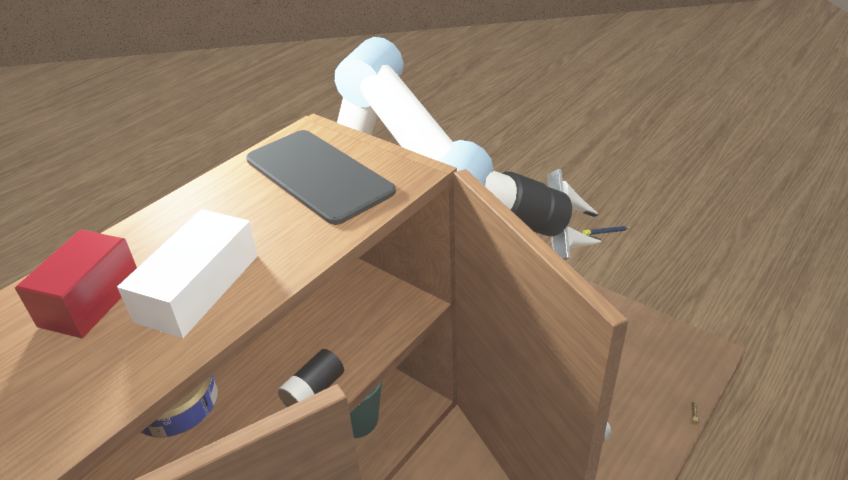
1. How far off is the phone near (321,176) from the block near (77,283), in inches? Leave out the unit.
9.5
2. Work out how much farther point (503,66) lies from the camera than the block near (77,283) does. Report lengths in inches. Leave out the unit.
113.3
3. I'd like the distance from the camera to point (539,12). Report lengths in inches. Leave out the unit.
149.5
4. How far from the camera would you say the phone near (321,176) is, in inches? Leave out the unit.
25.9
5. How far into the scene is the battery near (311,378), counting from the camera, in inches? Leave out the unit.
26.0
